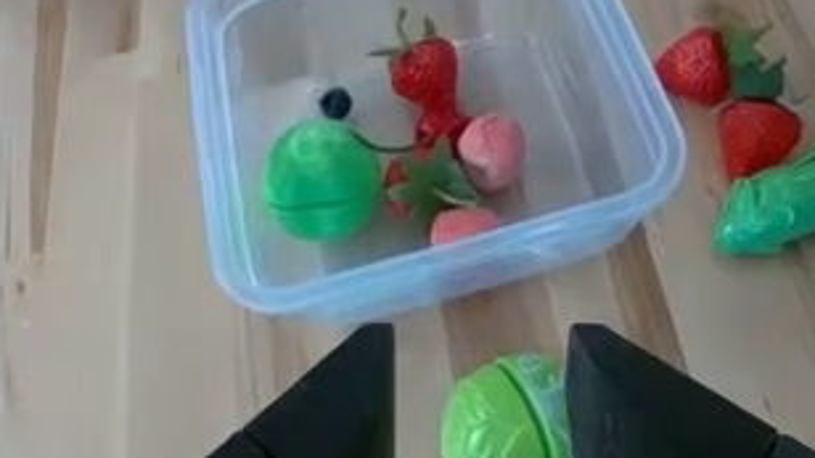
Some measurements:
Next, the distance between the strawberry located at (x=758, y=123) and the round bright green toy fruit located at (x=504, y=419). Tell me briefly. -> Somewhere around 15.9 cm.
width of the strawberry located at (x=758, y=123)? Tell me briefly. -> Maybe 3.1 cm.
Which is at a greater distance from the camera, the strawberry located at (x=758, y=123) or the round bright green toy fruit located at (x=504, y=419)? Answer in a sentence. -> I'd go with the strawberry.
